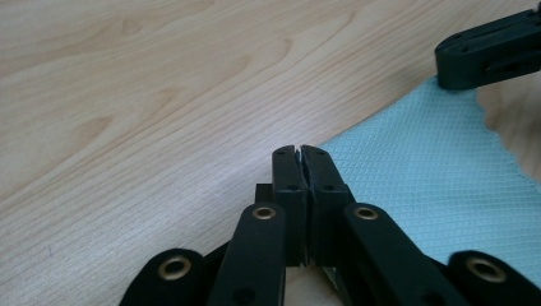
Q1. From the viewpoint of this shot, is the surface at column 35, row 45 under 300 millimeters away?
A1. Yes

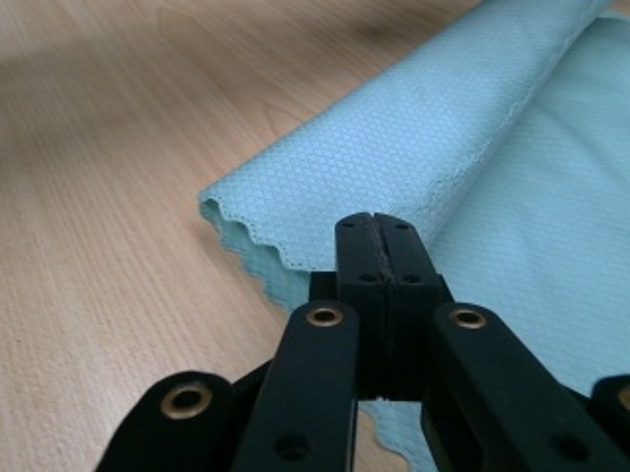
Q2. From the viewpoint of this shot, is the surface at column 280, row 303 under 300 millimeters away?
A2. Yes

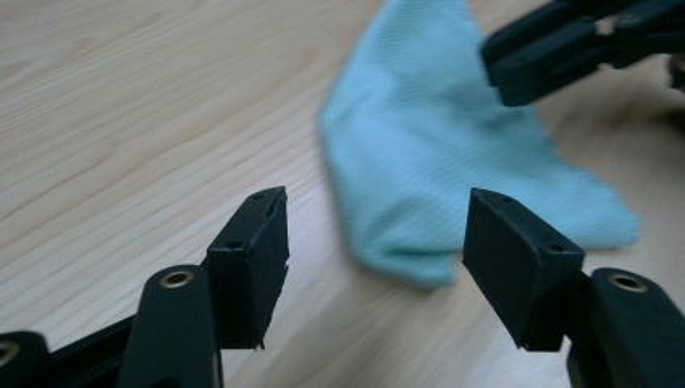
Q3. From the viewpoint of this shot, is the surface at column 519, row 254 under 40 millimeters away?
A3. No

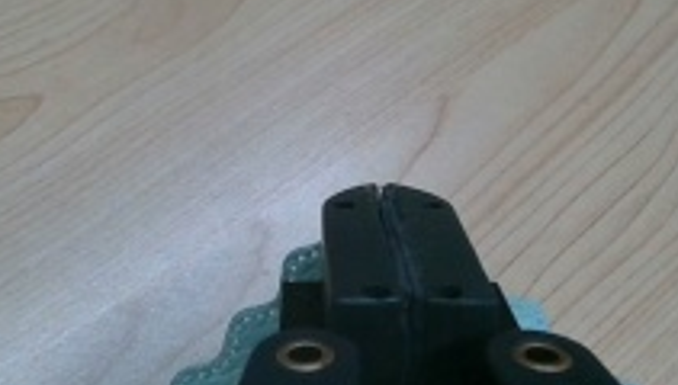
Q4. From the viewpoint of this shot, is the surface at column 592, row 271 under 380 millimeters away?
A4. Yes

